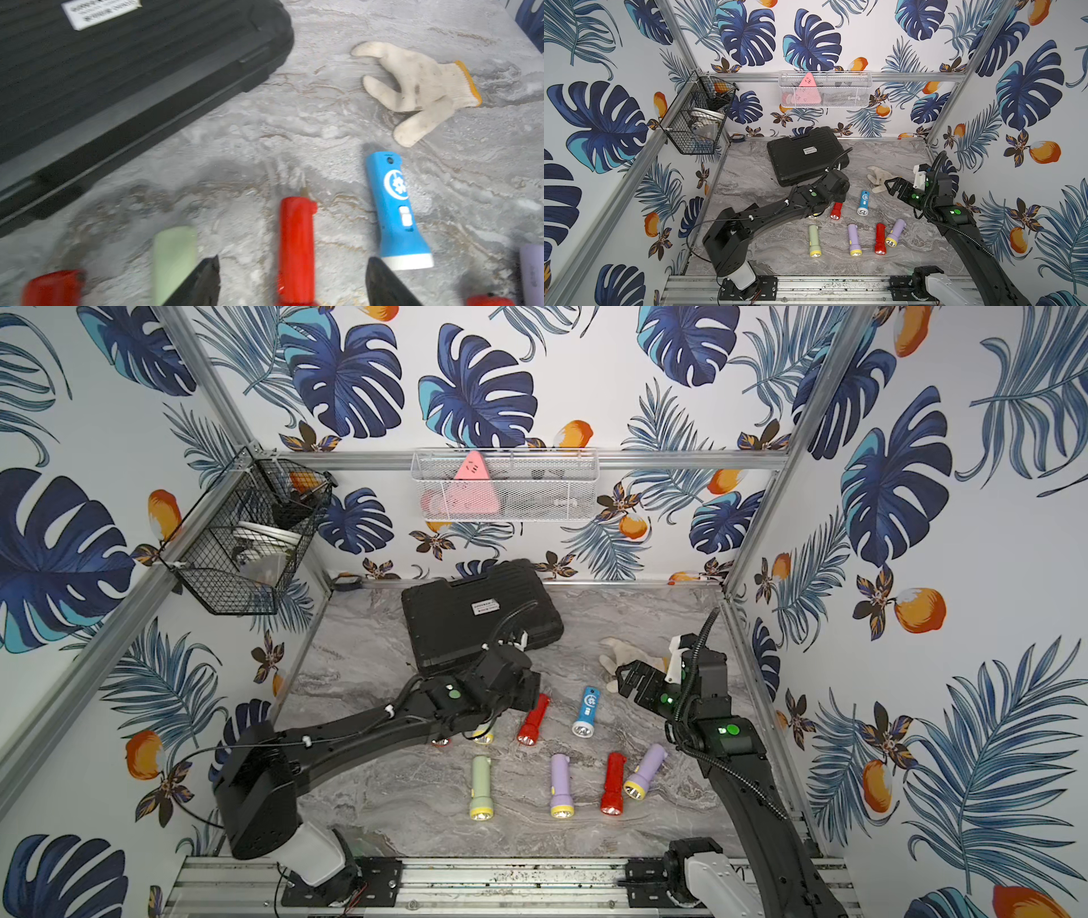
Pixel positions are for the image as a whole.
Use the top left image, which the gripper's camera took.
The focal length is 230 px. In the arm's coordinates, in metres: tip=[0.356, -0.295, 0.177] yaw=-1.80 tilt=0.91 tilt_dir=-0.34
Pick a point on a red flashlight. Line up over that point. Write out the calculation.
Red flashlight: at (297, 249)
Spot straight below the gripper: (270, 261)
Gap right in the picture ~ 0.021 m
Gap up in the picture ~ 0.010 m
Picture right, in the arm's axes = (cos(yaw), sin(yaw)) = (cos(-1.80), sin(-1.80)) = (-0.227, -0.974)
Picture up, in the arm's axes = (-sin(yaw), cos(yaw)) = (0.974, -0.227)
Move = gap right * picture right + gap up * picture up = 0.021 * (-0.227, -0.974) + 0.010 * (0.974, -0.227) = (0.005, -0.023) m
Goal = tip + move = (0.356, -0.295) + (0.005, -0.023) = (0.361, -0.318) m
Distance to move = sqrt(0.005**2 + (-0.023)**2) = 0.024 m
Lined up before the move (within 0.02 m)? 0.024 >= 0.02, so no
